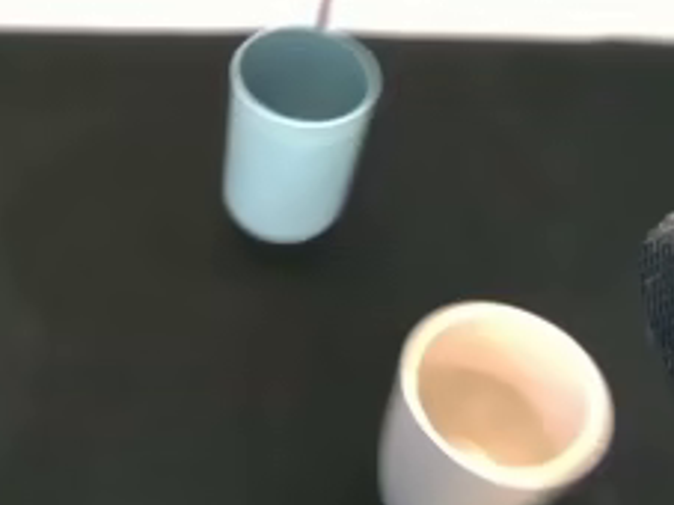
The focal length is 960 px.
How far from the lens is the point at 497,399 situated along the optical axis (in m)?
0.424

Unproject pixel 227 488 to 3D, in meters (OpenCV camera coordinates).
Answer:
(-0.052, 0.112, 0.447)

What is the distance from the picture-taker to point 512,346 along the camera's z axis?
408 millimetres

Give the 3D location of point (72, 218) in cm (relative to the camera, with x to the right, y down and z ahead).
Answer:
(-15.2, -2.0, 53.6)

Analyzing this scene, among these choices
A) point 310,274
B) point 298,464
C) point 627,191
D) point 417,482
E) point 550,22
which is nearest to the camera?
point 417,482

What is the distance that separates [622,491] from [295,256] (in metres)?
0.204

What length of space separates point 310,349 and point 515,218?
6.01 inches

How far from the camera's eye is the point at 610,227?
0.581 meters

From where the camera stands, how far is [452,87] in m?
0.645

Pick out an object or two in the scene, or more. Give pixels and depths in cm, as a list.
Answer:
- cream cup (494, 426): 42.8 cm

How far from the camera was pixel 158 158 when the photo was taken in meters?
0.575

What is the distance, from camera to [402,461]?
1.334ft

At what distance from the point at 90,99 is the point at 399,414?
0.319 metres

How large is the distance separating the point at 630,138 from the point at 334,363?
263mm

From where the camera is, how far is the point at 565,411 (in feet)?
1.305

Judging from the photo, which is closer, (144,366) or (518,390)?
(518,390)

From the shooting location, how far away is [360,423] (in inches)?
18.92

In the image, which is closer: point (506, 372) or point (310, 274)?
point (506, 372)
